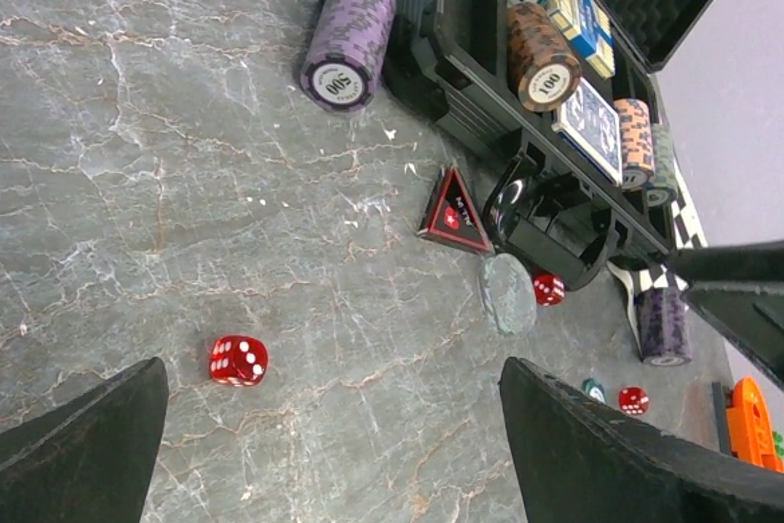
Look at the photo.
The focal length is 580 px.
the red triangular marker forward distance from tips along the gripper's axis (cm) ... 19
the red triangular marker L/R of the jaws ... right
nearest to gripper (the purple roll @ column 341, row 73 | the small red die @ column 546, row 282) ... purple roll
